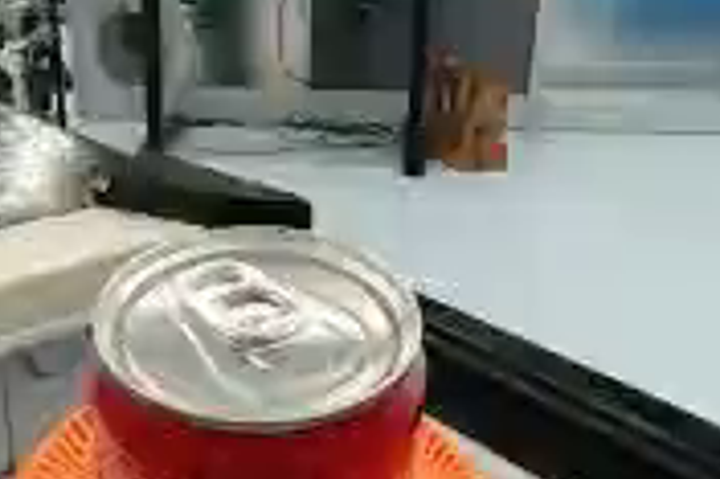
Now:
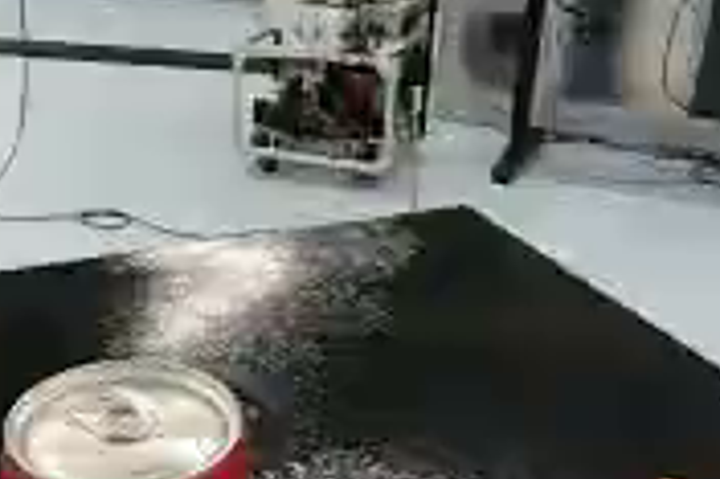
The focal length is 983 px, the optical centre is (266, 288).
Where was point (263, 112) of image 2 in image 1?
out of view
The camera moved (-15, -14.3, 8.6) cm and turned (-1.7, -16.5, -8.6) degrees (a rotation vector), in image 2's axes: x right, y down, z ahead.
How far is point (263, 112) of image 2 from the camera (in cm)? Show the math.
In image 1: out of view, so can't triangulate
Depth ≈ 317.2 cm
